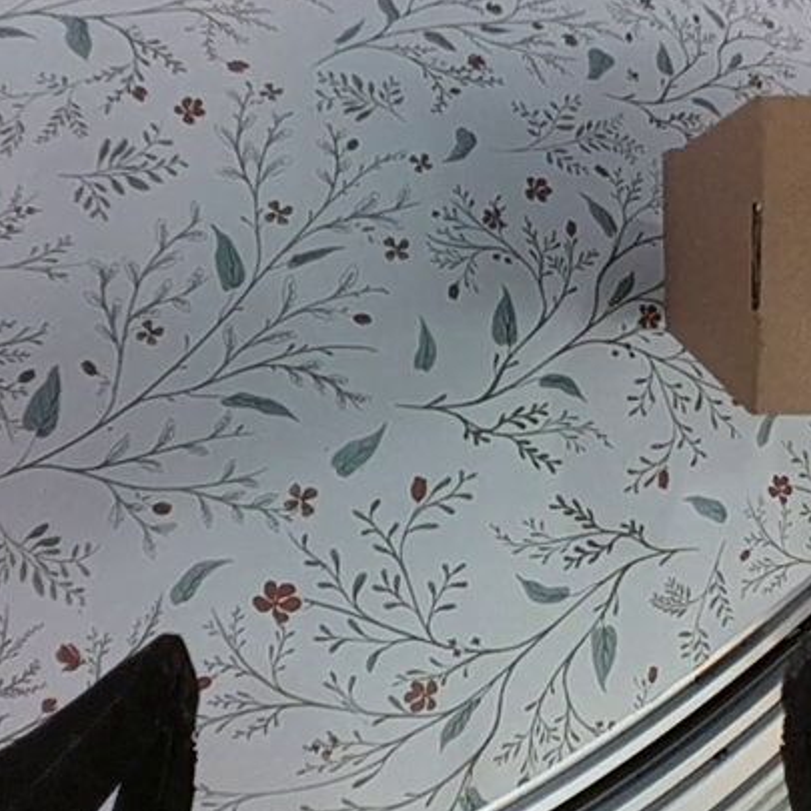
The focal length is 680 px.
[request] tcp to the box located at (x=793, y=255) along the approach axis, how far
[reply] 110 millimeters
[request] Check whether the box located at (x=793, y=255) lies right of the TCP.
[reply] Yep
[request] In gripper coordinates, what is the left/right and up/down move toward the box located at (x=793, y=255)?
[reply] Right: 86 millimeters, then up: 32 millimeters
